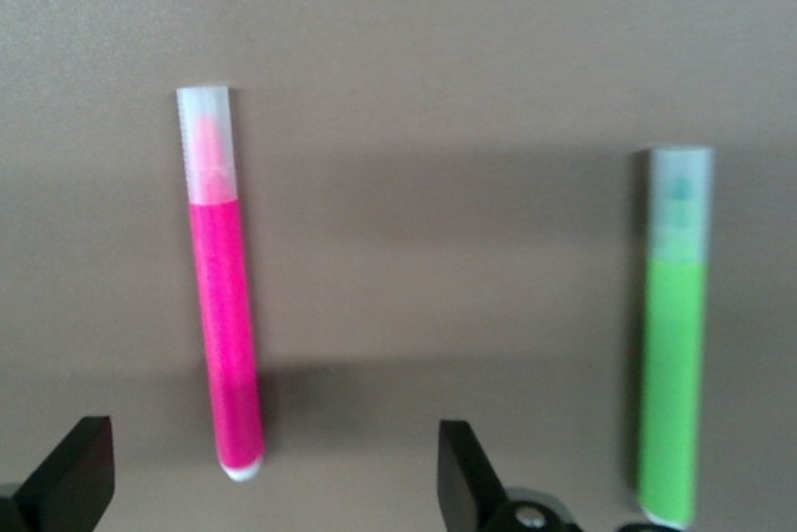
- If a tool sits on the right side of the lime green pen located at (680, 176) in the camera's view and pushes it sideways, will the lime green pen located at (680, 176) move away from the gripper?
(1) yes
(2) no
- (2) no
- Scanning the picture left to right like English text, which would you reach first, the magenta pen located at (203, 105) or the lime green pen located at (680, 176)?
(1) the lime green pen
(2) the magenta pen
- (2) the magenta pen
